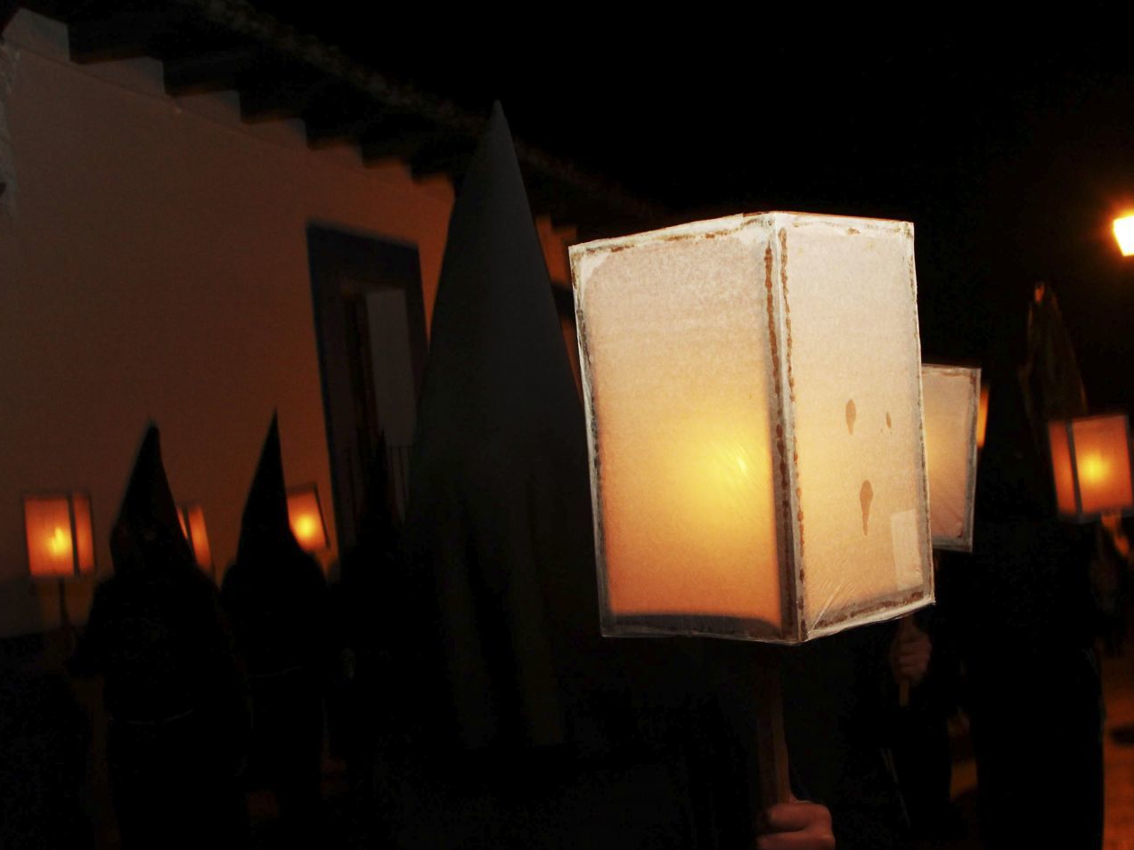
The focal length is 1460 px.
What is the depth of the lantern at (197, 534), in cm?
807.8
